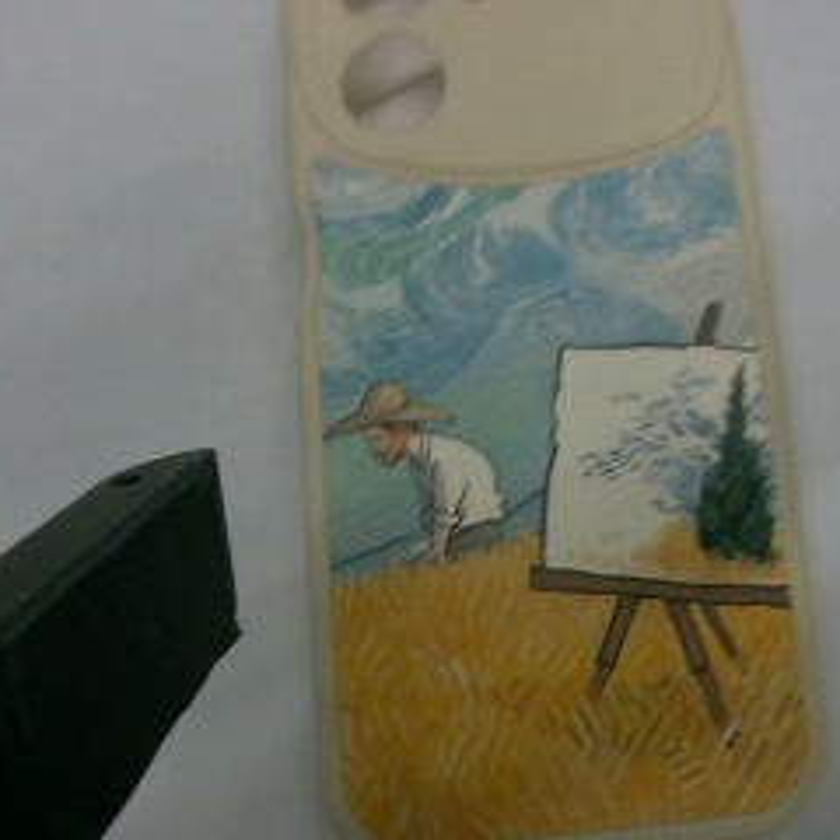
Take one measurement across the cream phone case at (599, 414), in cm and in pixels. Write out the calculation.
Physical size ≈ 8.0 cm
Edge pixels: (307, 427), (783, 406)
Size in pixels = √((783 - 307)² + (427 - 406)²) = 476 px
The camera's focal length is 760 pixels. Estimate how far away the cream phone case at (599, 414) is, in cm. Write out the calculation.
Depth = focal length × physical size / size in pixels = 760 × 8.0 / 476 = 12.8 cm
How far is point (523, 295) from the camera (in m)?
0.13
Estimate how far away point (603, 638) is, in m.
0.12
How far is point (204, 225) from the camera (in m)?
0.14
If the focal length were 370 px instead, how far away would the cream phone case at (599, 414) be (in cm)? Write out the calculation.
Depth = focal length × physical size / size in pixels = 370 × 8.0 / 476 = 6.2 cm
